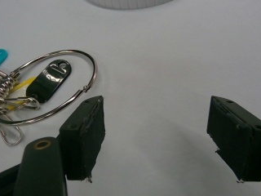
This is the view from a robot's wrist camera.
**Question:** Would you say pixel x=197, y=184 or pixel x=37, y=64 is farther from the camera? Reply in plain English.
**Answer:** Seen from the camera, of pixel x=197, y=184 and pixel x=37, y=64 the further one is pixel x=37, y=64.

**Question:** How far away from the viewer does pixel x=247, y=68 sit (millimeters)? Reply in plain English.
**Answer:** The range from the camera to pixel x=247, y=68 is 145 mm.

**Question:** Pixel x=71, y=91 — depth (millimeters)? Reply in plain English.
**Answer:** Pixel x=71, y=91 appears at a camera distance of 160 mm.

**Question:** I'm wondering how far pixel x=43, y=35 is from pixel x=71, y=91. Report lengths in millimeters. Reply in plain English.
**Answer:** Between pixel x=71, y=91 and pixel x=43, y=35, the distance is 91 mm.

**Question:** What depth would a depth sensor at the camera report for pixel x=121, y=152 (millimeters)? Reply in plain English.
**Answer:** The distance between the lens and pixel x=121, y=152 is 127 mm.

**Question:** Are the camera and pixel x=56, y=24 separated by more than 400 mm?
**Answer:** no

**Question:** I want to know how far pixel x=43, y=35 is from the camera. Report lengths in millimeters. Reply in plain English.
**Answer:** From where the picture was taken, pixel x=43, y=35 is about 205 mm away.

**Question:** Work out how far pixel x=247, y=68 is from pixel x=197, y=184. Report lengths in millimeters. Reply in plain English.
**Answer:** In the real scene, pixel x=247, y=68 and pixel x=197, y=184 are separated by 105 mm, point to point.

